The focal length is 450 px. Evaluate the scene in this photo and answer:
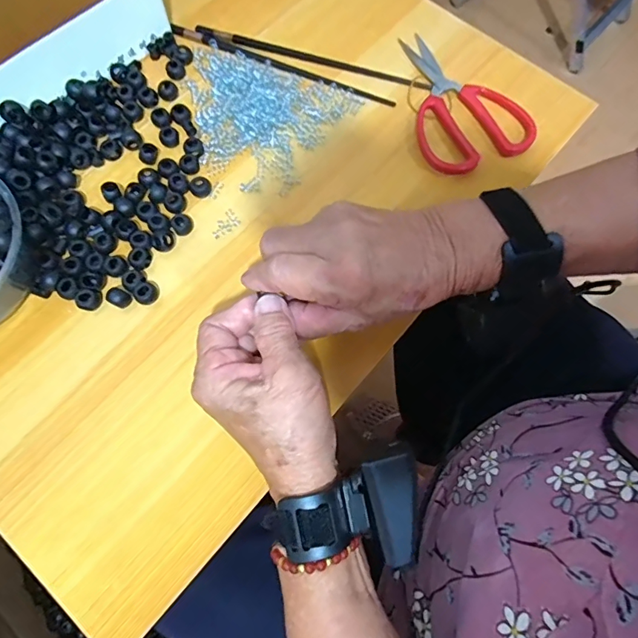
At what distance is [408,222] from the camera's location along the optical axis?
0.280 metres

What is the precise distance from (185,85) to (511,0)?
1242 mm

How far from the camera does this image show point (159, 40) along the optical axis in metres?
0.429

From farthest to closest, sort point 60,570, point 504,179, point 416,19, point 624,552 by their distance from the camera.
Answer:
point 416,19, point 504,179, point 60,570, point 624,552

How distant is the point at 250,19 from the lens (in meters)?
0.484

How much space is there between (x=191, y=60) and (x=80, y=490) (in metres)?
0.390

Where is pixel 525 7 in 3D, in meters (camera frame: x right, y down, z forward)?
(0.558, -0.840, 1.202)

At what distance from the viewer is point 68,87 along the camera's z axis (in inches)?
15.26

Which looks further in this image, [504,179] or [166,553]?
[504,179]

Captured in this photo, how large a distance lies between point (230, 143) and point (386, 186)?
14.5 cm

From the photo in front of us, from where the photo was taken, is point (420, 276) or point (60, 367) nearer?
point (420, 276)

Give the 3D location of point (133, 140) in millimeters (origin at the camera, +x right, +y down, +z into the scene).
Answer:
(-164, -157, 393)

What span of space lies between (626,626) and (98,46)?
0.546 metres

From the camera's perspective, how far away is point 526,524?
0.270m

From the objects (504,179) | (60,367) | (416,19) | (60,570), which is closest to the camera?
(60,570)

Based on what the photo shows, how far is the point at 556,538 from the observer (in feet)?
0.824

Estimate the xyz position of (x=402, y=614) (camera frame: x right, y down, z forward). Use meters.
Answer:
(0.062, 0.220, 0.332)

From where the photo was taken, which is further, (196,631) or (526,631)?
(196,631)

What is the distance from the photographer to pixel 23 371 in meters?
0.343

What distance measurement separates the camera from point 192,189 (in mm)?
380

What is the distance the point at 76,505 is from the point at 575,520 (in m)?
0.319

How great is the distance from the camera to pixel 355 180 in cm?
39.9

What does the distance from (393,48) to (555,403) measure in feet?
1.231
